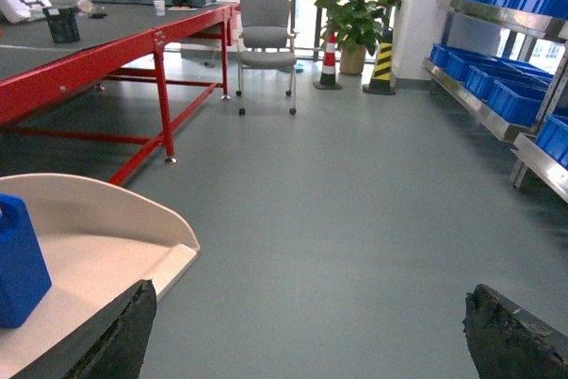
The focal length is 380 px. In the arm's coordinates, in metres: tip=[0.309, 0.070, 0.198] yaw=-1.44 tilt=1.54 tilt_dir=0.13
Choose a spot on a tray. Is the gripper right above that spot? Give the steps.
Tray: pixel (109, 246)
Going straight down, the gripper lands: below the picture
Gap right in the picture ≈ -0.152 m
Gap up in the picture ≈ 0.181 m
Picture right, in the arm's axes = (cos(yaw), sin(yaw)) = (cos(-1.44), sin(-1.44)) = (0.130, -0.991)
Picture up, in the arm's axes = (-sin(yaw), cos(yaw)) = (0.991, 0.130)
Move = gap right · picture right + gap up · picture up = -0.152 · (0.130, -0.991) + 0.181 · (0.991, 0.130) = (0.160, 0.174) m
Target = tip + move = (0.309, 0.070) + (0.160, 0.174) = (0.469, 0.244) m
Distance to move = √(0.160² + 0.174²) = 0.236 m
Lined up (within 0.02 m)? 0.236 ≥ 0.02, so no
